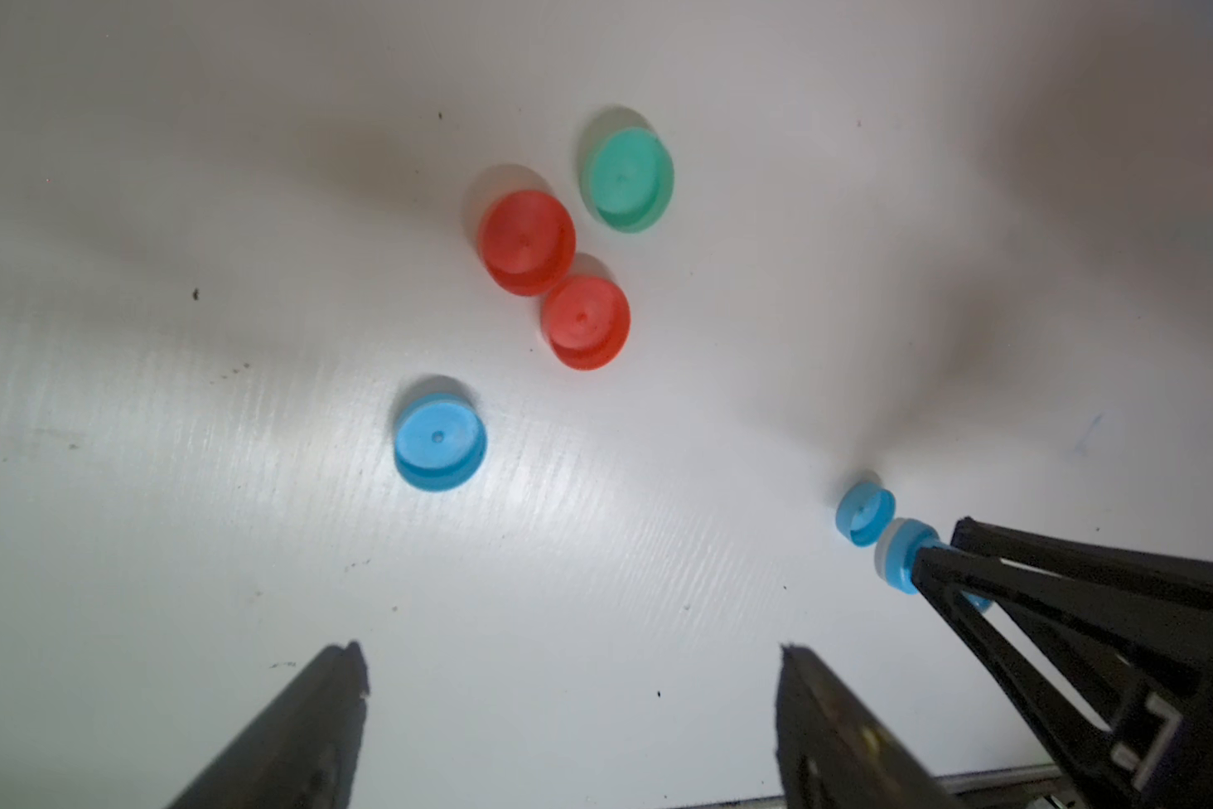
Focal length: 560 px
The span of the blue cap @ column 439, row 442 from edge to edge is 27mm.
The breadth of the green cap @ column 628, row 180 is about 28mm.
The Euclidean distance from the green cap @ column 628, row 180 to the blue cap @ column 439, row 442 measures 89mm.
